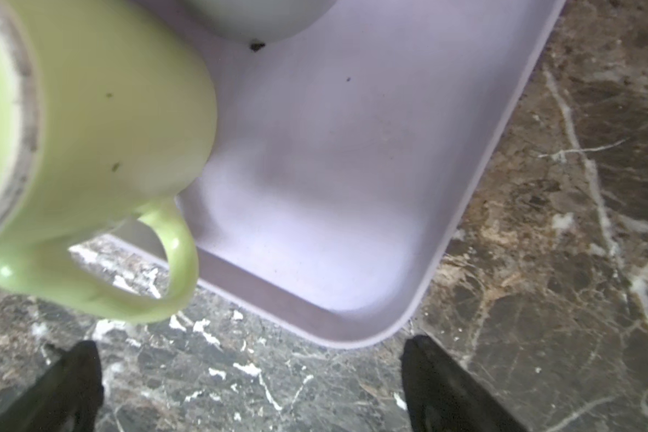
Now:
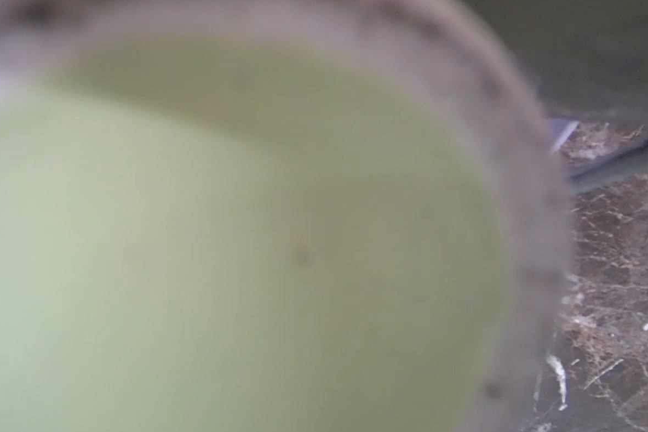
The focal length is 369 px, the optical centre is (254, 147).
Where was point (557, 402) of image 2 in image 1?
out of view
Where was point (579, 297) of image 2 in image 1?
out of view
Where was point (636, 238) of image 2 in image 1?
out of view
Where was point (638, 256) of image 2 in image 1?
out of view
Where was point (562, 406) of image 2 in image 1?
out of view
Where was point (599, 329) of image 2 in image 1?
out of view
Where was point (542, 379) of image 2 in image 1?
out of view
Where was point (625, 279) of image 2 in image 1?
out of view
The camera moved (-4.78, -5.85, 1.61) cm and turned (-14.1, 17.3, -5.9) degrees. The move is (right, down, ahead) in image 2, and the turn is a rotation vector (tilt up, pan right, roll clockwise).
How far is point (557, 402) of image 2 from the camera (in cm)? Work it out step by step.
Match in image 1: out of view, so can't triangulate
Depth by eye ≈ 21.7 cm
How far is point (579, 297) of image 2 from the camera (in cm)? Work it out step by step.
Match in image 1: out of view, so can't triangulate
Depth by eye ≈ 19.1 cm
